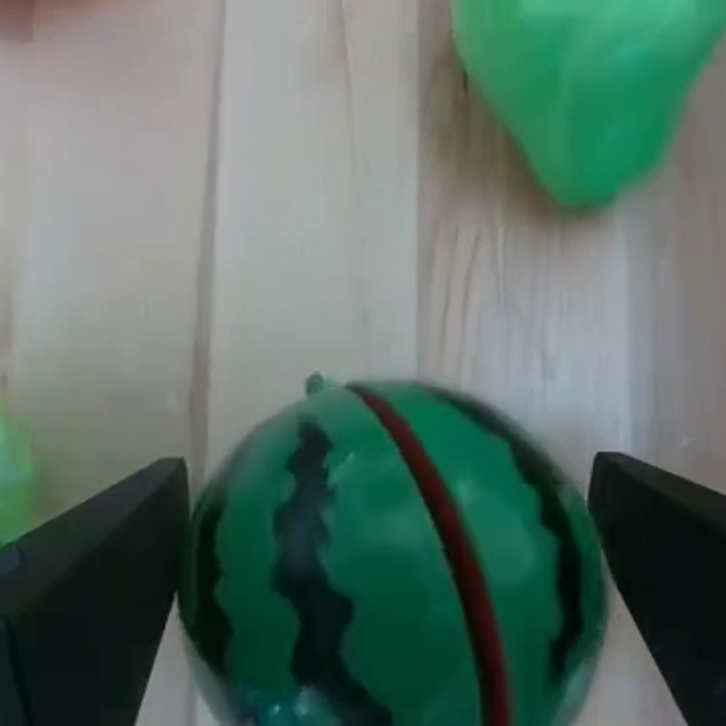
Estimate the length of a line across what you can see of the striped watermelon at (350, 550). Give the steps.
Actual size ≈ 5.5 cm
Opposite edges: (188, 550), (599, 550)
Size in the image = 599 - 188 = 411 px
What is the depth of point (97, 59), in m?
0.145
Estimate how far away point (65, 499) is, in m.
0.133
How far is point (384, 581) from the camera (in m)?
0.075
